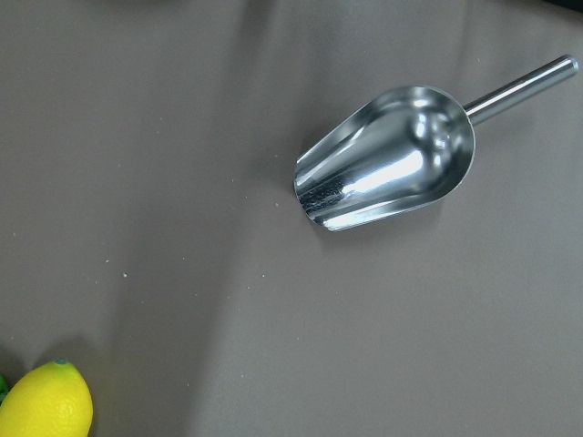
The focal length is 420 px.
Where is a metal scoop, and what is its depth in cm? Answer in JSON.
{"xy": [402, 152], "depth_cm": 35.5}
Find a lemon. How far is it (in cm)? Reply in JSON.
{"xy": [49, 404], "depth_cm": 31.0}
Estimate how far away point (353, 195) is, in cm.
36.0
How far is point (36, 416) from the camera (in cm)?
30.5
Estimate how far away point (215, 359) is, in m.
0.362
